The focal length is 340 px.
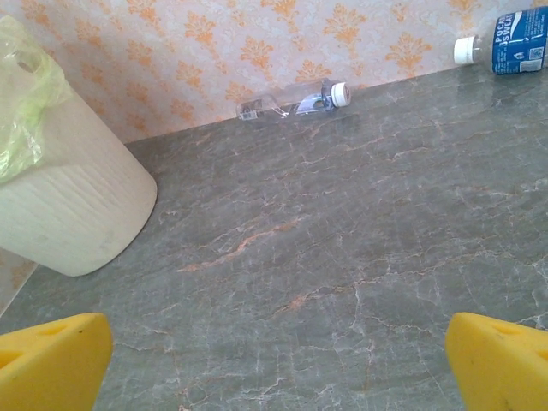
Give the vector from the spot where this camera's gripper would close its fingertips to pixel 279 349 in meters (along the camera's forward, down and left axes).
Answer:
(0.223, 0.104, -0.002)

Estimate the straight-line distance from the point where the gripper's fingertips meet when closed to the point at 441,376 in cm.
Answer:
22.0

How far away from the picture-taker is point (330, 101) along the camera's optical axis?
47.8cm

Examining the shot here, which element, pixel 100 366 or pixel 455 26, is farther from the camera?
pixel 455 26

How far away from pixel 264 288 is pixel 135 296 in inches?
7.73

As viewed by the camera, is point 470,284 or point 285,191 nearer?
point 470,284

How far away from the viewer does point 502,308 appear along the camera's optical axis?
0.258 metres

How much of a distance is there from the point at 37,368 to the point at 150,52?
2.011 ft

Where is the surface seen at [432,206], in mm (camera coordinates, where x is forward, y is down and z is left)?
(337, 4, -157)

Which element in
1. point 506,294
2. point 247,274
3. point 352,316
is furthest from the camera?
point 247,274

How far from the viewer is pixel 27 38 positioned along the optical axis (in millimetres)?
406

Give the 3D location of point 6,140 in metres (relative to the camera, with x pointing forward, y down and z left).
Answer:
(0.385, -0.072, 0.315)

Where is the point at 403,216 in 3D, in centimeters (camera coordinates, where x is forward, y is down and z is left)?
(34.6, 1.4, -13.1)

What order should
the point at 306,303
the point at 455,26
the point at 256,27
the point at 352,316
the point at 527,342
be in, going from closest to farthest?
the point at 527,342
the point at 352,316
the point at 306,303
the point at 455,26
the point at 256,27

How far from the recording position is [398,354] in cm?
27.0

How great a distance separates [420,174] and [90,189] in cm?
43.7

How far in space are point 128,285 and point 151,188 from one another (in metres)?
0.175

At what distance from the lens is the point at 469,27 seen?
412mm

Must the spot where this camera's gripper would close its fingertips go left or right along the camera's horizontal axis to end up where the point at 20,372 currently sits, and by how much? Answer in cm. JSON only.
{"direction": "left", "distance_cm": 4.9}

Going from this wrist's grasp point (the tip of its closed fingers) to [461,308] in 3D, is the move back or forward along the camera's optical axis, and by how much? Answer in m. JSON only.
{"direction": "forward", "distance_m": 0.177}

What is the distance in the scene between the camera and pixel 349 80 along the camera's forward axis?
0.513 meters

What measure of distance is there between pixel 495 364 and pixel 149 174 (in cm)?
60.0

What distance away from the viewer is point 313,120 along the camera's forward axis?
0.515 metres

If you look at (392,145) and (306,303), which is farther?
(392,145)

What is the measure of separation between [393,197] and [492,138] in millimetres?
122

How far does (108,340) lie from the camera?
0.095 meters

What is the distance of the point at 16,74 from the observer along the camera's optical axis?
1.252ft
